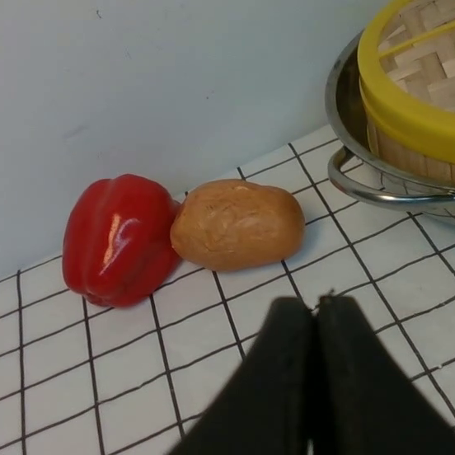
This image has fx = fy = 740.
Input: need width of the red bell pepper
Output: About 75 millimetres, judging by the image.
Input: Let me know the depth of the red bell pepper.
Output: Depth: 504 millimetres.
